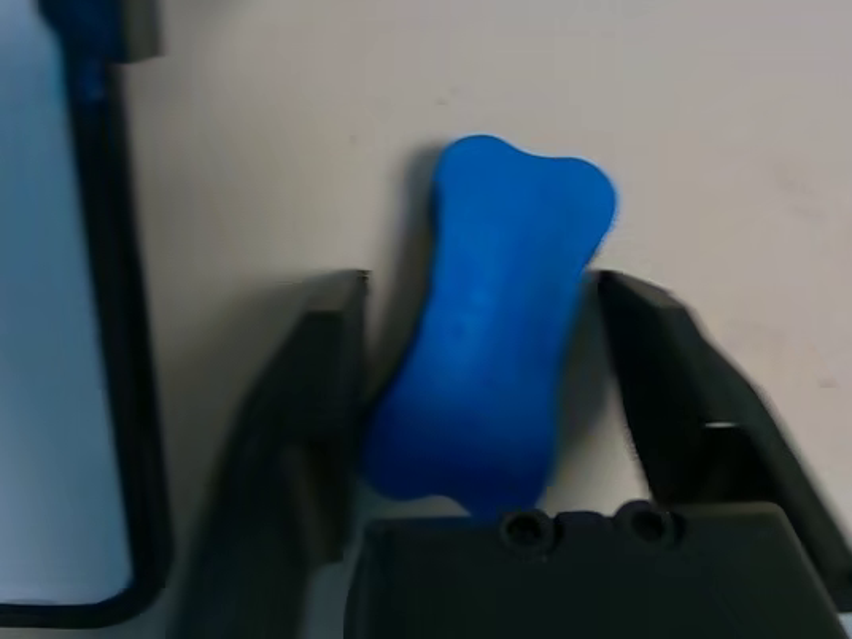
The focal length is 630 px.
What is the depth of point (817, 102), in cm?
16.7
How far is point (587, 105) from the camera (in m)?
0.158
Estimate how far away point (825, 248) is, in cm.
16.9
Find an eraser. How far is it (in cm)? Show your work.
Pixel: (488, 323)
Endpoints: (444, 496), (531, 154)
Apparent size = √((531 - 444)² + (496 - 154)²) = 353 px
Physical size ≈ 7.1 cm
Distance from the camera = focal length × physical size / apparent size = 630 × 7.1 / 353 = 12.7 cm
